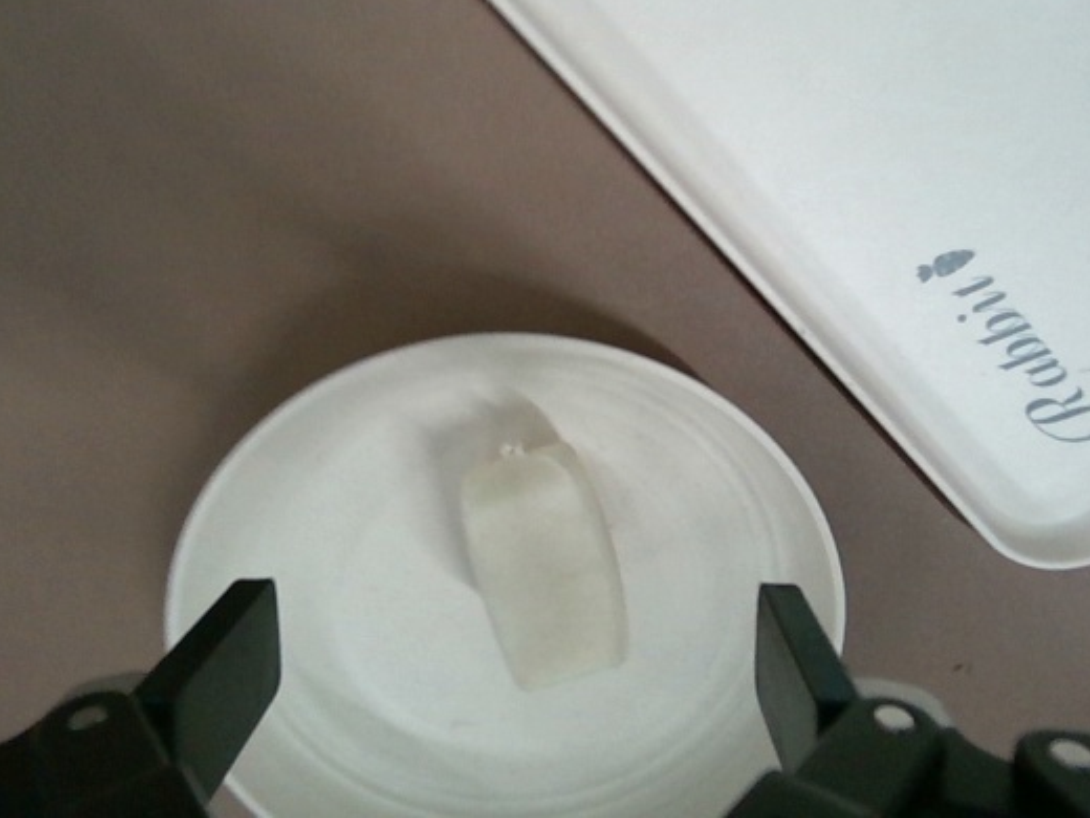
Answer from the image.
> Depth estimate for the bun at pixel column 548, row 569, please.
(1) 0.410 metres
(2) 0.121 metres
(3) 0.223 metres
(3) 0.223 metres
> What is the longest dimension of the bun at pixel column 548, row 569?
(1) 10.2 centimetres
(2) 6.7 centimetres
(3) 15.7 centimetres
(2) 6.7 centimetres
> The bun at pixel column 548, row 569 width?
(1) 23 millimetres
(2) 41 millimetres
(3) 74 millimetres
(2) 41 millimetres
